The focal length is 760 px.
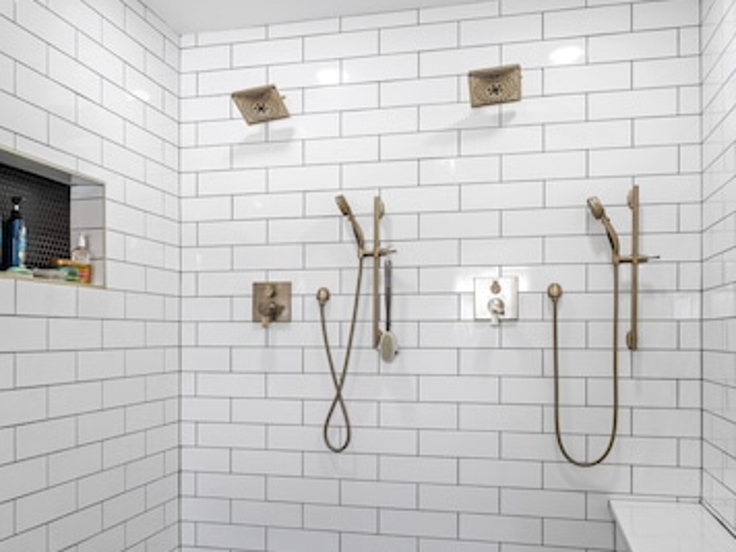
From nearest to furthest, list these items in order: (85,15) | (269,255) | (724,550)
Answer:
(724,550), (85,15), (269,255)

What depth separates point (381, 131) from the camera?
329cm

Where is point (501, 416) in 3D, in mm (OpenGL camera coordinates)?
(541, -577, -3107)

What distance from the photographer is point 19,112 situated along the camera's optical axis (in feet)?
7.90

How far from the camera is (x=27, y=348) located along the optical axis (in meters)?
2.38

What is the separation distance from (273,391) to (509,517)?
113 cm

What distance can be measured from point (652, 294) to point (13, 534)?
2453 mm

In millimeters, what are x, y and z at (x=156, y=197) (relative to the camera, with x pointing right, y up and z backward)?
(-913, 335, -3260)

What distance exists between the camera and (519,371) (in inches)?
122

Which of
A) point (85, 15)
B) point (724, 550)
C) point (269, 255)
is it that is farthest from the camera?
point (269, 255)

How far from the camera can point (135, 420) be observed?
3.01 meters

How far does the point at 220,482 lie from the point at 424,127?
1.79 m

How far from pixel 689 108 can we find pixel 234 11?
189cm

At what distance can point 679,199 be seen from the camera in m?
3.06

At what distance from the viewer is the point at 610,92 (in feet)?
10.3

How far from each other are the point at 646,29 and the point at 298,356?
1.92 m

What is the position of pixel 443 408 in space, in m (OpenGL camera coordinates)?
(0.31, -0.55, -3.16)

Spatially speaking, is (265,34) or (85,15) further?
(265,34)

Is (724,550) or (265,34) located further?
(265,34)

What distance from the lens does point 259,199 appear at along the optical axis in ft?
11.1

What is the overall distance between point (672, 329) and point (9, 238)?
246 cm

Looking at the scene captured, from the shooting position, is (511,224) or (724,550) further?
(511,224)

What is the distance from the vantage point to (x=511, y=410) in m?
3.10
